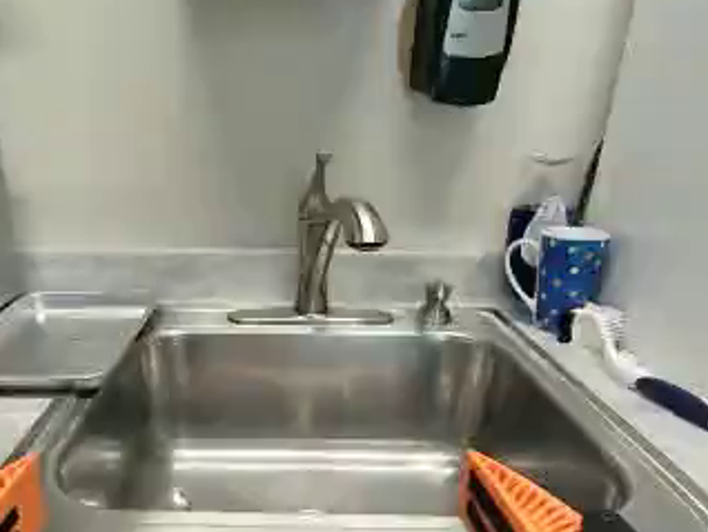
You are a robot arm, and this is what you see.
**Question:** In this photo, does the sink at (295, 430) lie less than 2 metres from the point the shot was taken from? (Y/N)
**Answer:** Y

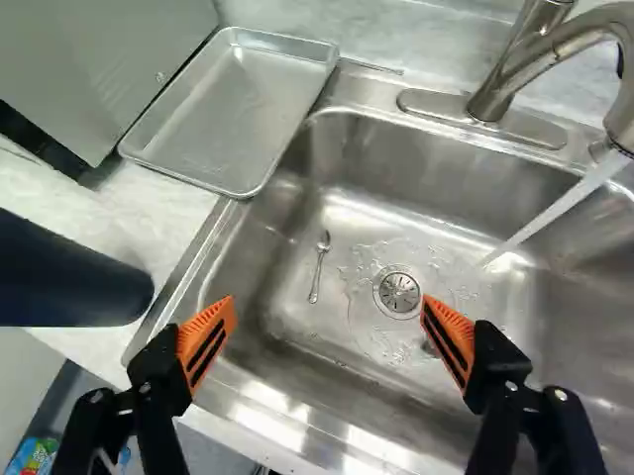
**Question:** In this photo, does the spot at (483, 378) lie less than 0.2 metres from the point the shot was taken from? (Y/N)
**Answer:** Y

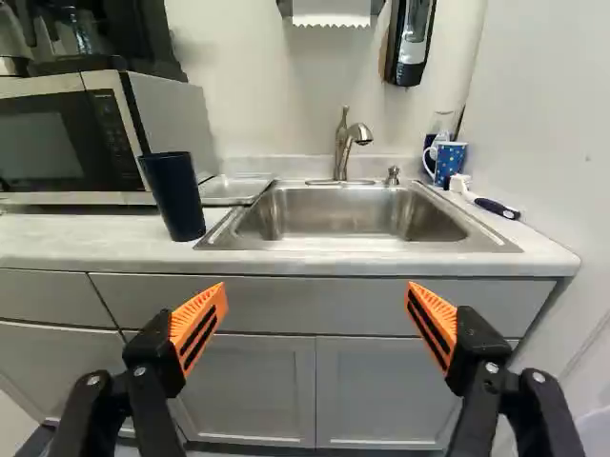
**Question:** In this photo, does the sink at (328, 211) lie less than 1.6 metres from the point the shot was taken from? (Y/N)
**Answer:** Y

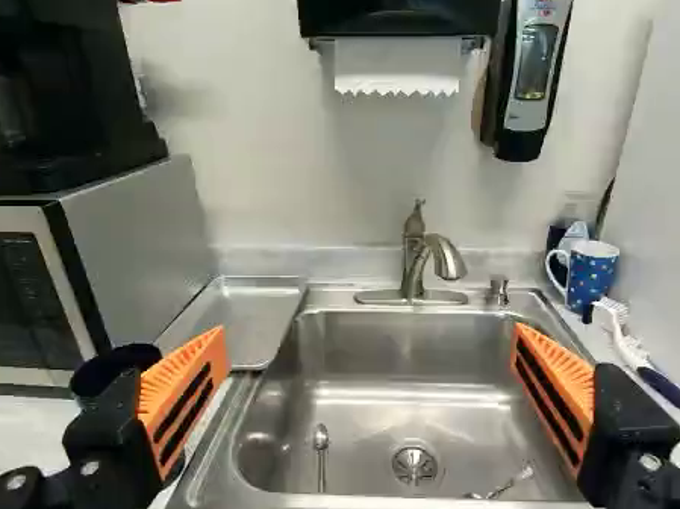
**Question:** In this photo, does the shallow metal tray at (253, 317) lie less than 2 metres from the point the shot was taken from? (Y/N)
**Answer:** Y

